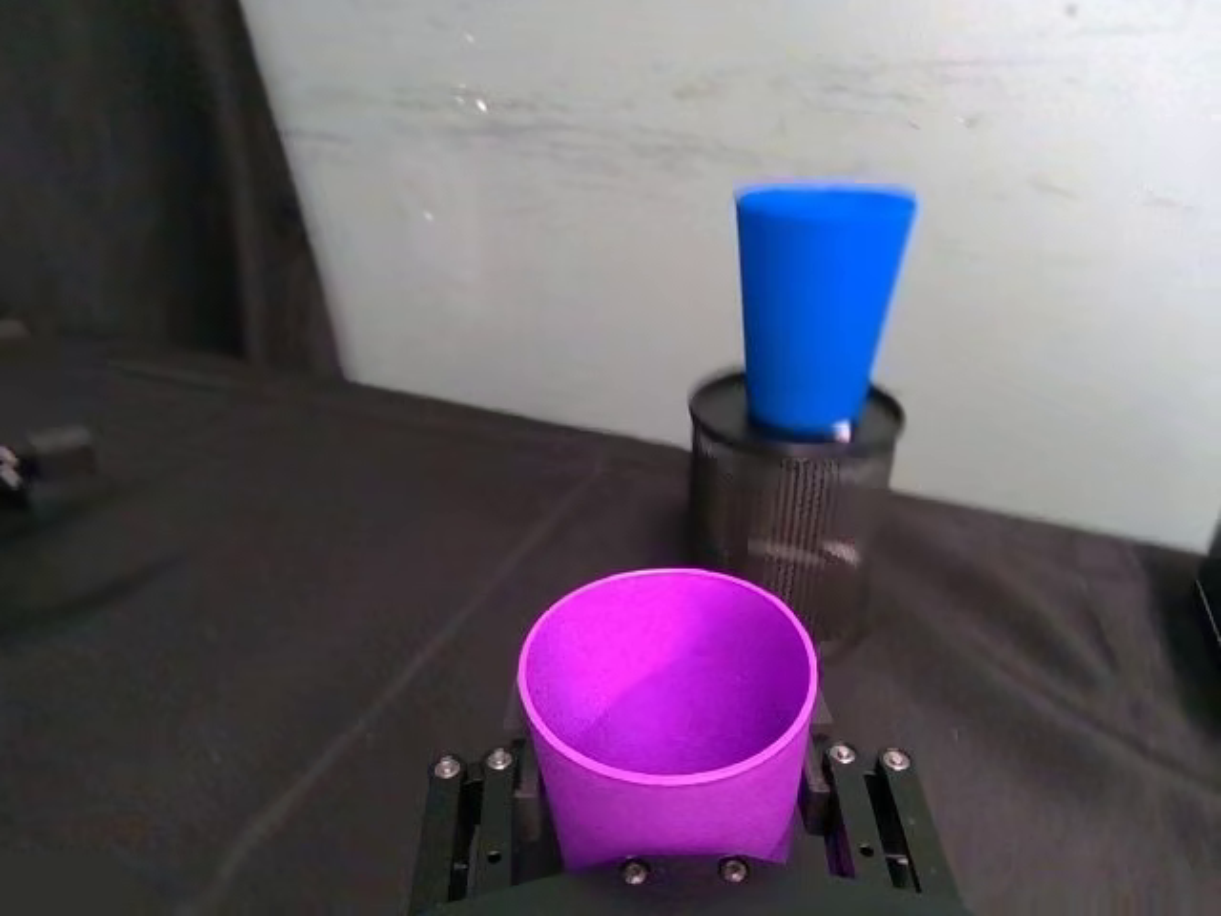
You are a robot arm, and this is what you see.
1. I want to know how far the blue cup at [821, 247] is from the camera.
0.243 m
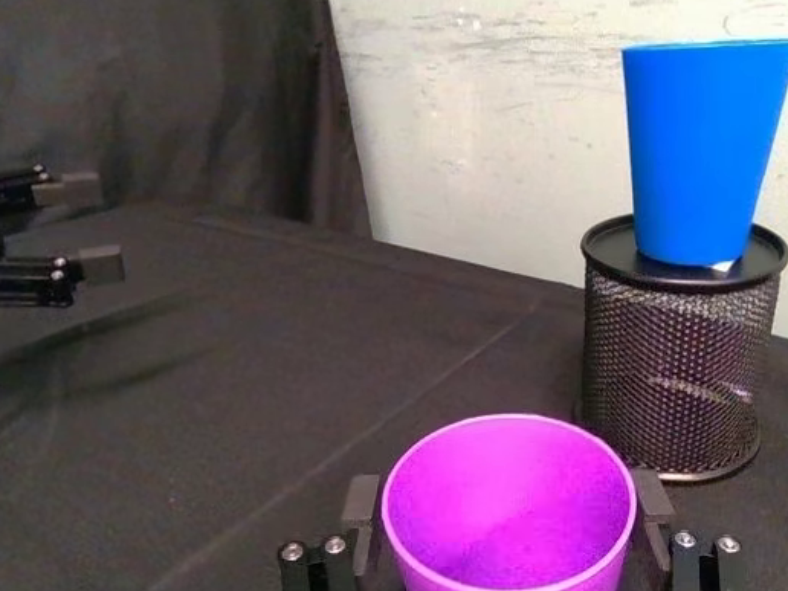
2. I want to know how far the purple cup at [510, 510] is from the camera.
0.170 m
